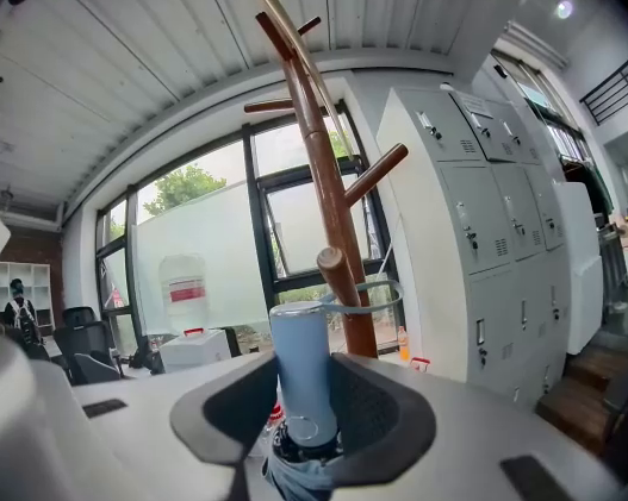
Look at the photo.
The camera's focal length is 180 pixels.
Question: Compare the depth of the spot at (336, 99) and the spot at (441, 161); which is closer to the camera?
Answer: spot at (441, 161)

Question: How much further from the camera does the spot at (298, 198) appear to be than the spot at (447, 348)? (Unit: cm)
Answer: 84.2

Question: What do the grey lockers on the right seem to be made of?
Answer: They seem to be made of painted metal.

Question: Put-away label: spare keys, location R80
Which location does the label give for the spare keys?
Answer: Location R80

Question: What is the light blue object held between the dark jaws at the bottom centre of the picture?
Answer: It is a light blue drinks bottle with a carrying loop.

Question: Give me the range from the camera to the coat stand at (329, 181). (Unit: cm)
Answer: 18.6

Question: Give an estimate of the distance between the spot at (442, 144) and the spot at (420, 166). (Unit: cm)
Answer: 13.3

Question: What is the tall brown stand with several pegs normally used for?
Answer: It is normally used for hanging up coats, hats and bags.

